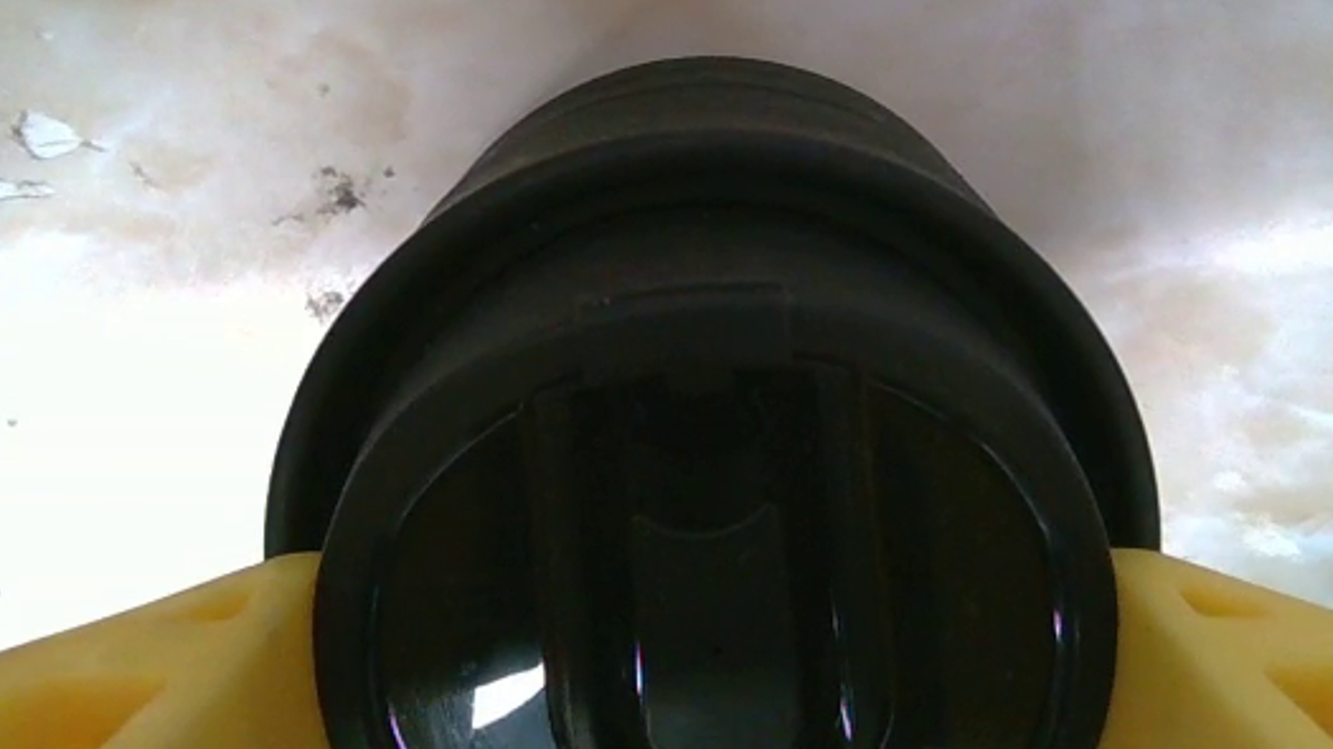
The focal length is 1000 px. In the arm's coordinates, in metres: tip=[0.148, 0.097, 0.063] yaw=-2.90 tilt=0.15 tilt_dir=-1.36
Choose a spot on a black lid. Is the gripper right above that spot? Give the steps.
Black lid: at (714, 443)
Where the gripper would land: (718, 609)
Offset right in the picture ≈ -0.001 m
Offset up in the picture ≈ 0.022 m
Picture right, in the arm's axes = (cos(yaw), sin(yaw)) = (cos(-2.90), sin(-2.90)) = (-0.971, -0.239)
Picture up, in the arm's axes = (-sin(yaw), cos(yaw)) = (0.239, -0.971)
Move = offset right · picture right + offset up · picture up = -0.001 · (-0.971, -0.239) + 0.022 · (0.239, -0.971) = (0.006, -0.021) m
New position = tip + move = (0.148, 0.097) + (0.006, -0.021) = (0.154, 0.076) m
Length of the move = √(0.006² + (-0.021)²) = 0.022 m
Lined up (within 0.02 m)? 0.022 ≥ 0.02, so no
